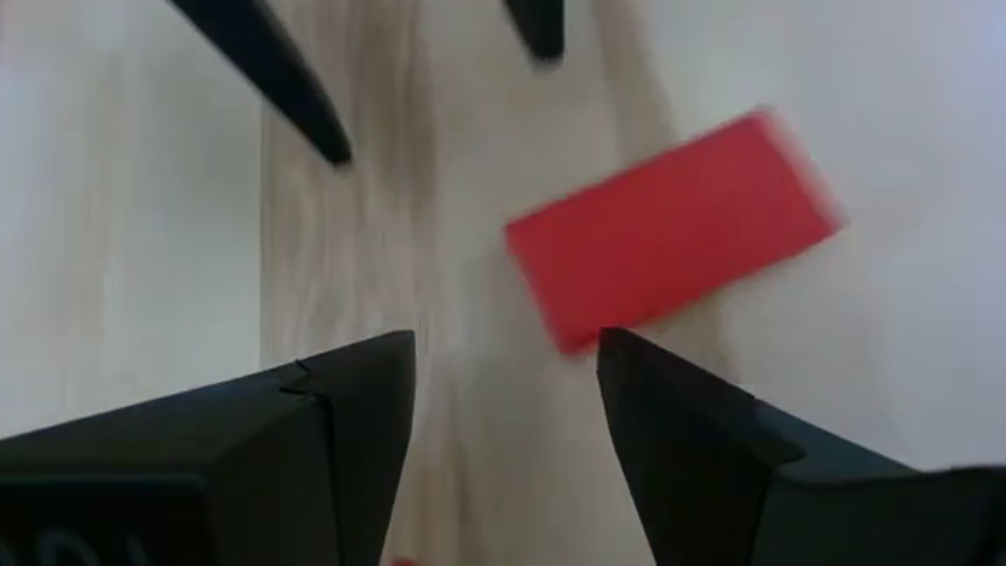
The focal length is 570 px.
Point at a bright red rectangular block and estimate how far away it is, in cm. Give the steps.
Position in the image: (634, 245)
Endpoints: (535, 293), (806, 169)
Size in pixels = √((806 − 535)² + (293 − 169)²) = 298 px
Real size ≈ 6.0 cm
Depth = focal length × real size ÷ size in pixels = 570 × 6.0 ÷ 298 = 11.5 cm
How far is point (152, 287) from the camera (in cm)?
14.8
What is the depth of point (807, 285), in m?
0.13
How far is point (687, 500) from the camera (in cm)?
7.3
